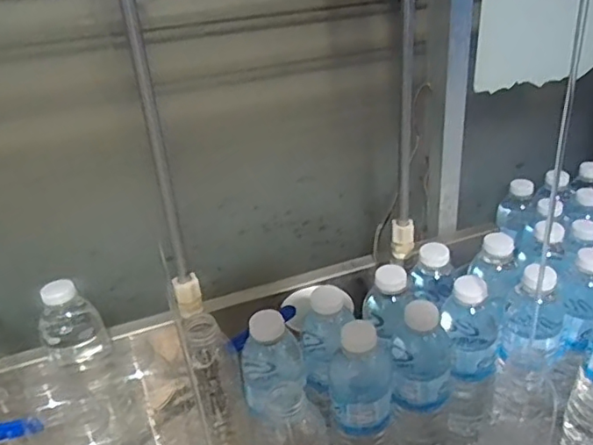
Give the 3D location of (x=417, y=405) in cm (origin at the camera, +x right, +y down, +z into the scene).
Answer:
(11.6, 17.5, 53.5)

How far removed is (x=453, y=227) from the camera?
80.7 cm

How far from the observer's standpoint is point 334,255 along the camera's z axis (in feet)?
2.74

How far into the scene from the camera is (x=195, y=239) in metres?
0.75

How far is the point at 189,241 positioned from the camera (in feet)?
2.45

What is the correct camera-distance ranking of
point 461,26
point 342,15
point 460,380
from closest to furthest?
1. point 460,380
2. point 461,26
3. point 342,15

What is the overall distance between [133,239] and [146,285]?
0.214 feet

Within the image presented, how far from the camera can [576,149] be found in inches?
31.40

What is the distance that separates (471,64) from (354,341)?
0.41 metres

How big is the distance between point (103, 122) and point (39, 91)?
0.08m

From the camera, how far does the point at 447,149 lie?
29.51 inches

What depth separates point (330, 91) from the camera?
0.78m

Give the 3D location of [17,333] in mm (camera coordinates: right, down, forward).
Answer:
(-340, 135, 721)

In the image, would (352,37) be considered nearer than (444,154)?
No

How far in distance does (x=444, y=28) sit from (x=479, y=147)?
186 millimetres

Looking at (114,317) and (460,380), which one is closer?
(460,380)

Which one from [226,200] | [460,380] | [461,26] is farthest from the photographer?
[226,200]

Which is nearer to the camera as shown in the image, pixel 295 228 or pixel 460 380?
pixel 460 380

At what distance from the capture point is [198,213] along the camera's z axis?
0.73 metres

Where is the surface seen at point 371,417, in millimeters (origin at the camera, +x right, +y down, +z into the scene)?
(70, 179, 518)

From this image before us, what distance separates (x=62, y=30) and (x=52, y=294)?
0.37 meters

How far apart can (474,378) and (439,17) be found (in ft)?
1.41

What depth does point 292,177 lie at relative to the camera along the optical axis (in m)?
0.76
